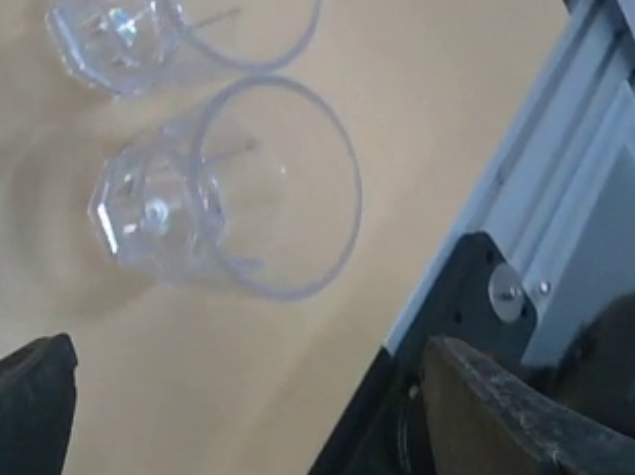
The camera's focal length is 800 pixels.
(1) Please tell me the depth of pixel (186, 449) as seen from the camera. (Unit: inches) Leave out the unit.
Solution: 11.0
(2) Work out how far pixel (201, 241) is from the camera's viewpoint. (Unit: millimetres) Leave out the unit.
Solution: 291
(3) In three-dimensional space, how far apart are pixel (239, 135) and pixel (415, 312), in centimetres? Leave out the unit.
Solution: 12.5
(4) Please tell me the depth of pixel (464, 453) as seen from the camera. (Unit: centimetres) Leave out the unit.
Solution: 12.5
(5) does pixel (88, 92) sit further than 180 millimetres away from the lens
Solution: yes
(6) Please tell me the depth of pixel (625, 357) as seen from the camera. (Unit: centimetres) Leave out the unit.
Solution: 27.1
